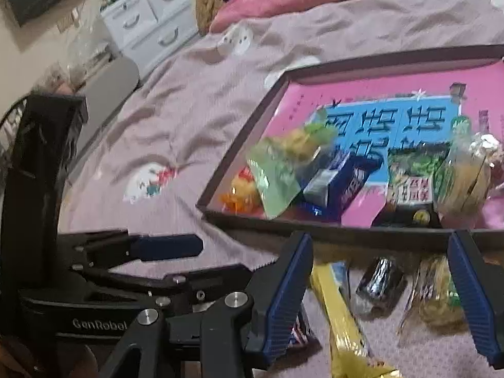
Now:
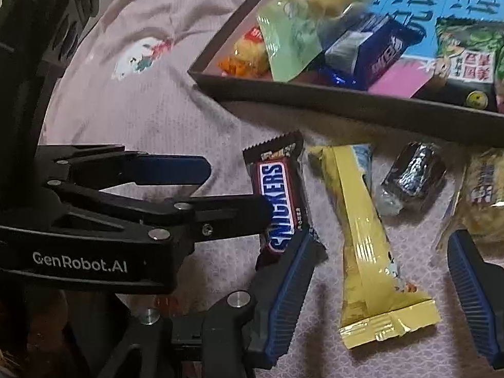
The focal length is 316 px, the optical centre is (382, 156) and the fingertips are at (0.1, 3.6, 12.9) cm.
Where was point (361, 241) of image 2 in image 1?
[340, 334]
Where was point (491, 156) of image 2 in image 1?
[434, 261]
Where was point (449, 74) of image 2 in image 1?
[398, 200]
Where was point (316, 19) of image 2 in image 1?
[293, 163]
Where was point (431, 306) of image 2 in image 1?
[397, 375]
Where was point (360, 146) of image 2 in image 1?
[337, 263]
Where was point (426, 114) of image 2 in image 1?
[384, 235]
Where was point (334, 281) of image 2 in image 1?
[326, 364]
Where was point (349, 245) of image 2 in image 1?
[332, 338]
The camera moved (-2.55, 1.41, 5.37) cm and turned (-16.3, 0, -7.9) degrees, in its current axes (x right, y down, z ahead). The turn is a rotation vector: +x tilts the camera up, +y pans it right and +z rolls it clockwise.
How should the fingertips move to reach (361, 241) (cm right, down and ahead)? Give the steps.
Same point in image 1: (340, 334)
Lens distortion: too large to triangulate
Depth ~ 12.4 cm
Right of the camera = (x - centre x) * depth / focal length = (361 - 382) * 12.4 / 316 = -0.8 cm
Down from the camera = (y - centre y) * depth / focal length = (241 - 156) * 12.4 / 316 = 3.3 cm
Offset = (right, down, depth) - fingertips = (-0.8, 3.3, 12.4) - (0.1, 3.6, 12.9) = (-0.9, -0.3, -0.5) cm
Between the fingers? yes
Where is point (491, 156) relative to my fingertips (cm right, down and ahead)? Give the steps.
Same point in image 1: (434, 261)
Lens distortion: small
Corrected for the turn = (434, 261) rotated by (16.3, 0, 7.9) degrees = (423, 173)
Disparity in x = 423 - 491 = -68 px
Pixels from centre = 423 - 382 = 41 px
Depth = (focal length * move right - pixels from centre * move ahead) / disparity = (316 * (-2.55) - 41 * 5.37) / (-68) = (-805.8 - 220.17) / (-68) = -1025.97 / (-68) = 15.1 cm
Right of the camera ~ 5.4 cm
Down from the camera ~ 0.0 cm
Offset = (right, down, depth) - fingertips = (5.4, 0.0, 15.1) - (0.1, 3.6, 12.9) = (5.3, -3.6, 2.2) cm
Between the fingers? no
